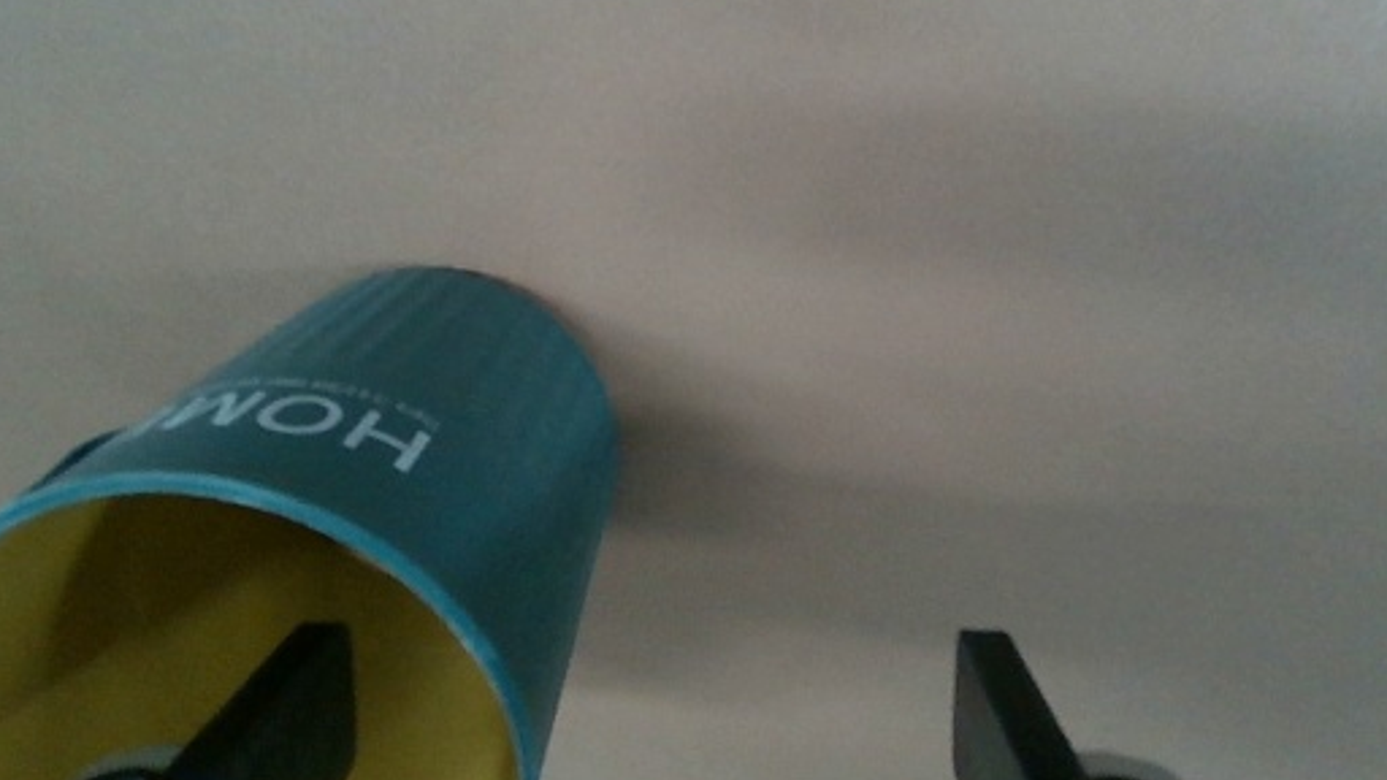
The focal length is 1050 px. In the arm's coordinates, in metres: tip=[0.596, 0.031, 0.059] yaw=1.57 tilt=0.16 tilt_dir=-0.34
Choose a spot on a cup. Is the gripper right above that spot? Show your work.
Cup: at (396, 469)
Going straight down, the gripper lands at: (694, 476)
Error right in the image ≈ -0.031 m
Error up in the image ≈ 0.041 m
Image right, in the arm's axes = (cos(yaw), sin(yaw)) = (cos(1.57), sin(1.57)) = (0.001, 1.000)
Image up, in the arm's axes = (-sin(yaw), cos(yaw)) = (-1.000, 0.001)
Move = error right · image right + error up · image up = -0.031 · (0.001, 1.000) + 0.041 · (-1.000, 0.001) = (-0.041, -0.031) m
New position = tip + move = (0.596, 0.031) + (-0.041, -0.031) = (0.555, 0.000) m
Length of the move = √((-0.041)² + (-0.031)²) = 0.051 m
Lined up (within 0.02 m)? 0.051 ≥ 0.02, so no
